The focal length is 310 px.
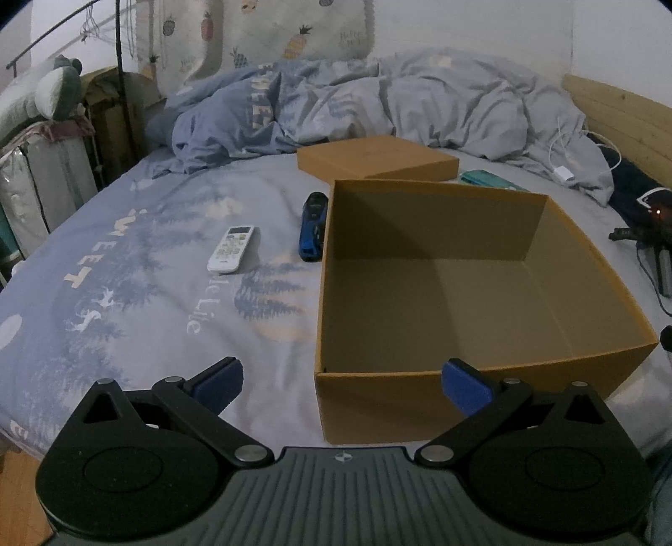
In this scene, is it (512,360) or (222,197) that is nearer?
(512,360)

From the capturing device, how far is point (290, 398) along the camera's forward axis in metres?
0.27

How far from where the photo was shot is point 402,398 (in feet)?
0.59

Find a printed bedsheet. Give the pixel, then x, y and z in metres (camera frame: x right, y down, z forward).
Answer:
(139, 302), at (-0.283, 0.018, 0.364)

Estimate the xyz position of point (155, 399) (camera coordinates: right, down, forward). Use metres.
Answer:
(-0.058, 0.033, 0.079)

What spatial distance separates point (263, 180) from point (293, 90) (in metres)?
0.46

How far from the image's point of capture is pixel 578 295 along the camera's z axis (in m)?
0.30

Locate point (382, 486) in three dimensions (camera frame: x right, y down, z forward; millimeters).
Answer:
(7, 37, 50)

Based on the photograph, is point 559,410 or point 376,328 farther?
point 376,328

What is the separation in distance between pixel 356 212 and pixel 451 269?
150 mm

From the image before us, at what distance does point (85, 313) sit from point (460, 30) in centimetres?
160.9

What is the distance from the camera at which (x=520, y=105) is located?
81.4 cm

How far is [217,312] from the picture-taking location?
35.1 cm

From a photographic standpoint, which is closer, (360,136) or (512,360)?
(512,360)

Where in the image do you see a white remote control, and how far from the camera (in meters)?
[231, 249], 0.428 meters

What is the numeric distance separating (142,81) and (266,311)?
5.172ft

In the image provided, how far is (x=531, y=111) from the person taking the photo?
864 millimetres

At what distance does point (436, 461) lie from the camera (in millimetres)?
57

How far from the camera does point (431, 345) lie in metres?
0.32
